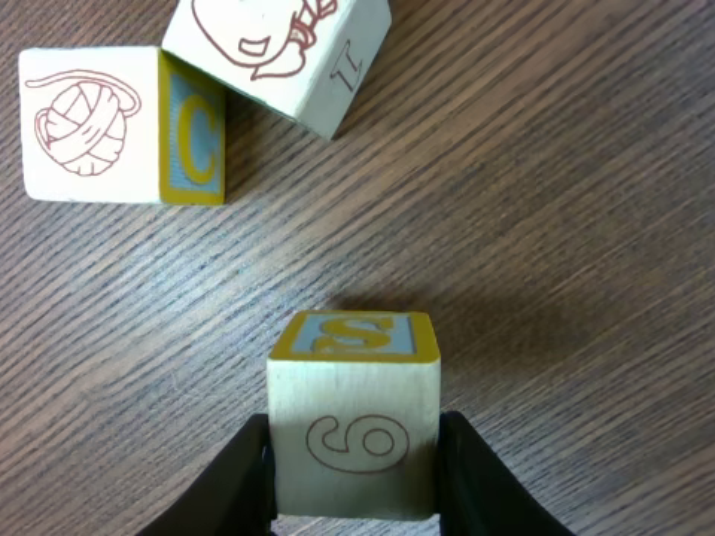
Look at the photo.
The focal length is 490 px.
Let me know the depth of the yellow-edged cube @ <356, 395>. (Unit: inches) About 3.3 inches
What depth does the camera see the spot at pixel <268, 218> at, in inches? About 4.7 inches
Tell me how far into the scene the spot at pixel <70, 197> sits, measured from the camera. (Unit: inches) About 3.7 inches
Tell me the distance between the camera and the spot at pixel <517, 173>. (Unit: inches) About 4.2 inches
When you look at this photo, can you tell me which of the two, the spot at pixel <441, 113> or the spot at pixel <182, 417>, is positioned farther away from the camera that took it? The spot at pixel <182, 417>
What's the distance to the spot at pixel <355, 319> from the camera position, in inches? About 4.1 inches
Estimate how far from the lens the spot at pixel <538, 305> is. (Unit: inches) About 4.3 inches
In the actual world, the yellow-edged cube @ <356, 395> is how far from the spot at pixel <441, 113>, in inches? About 2.6 inches
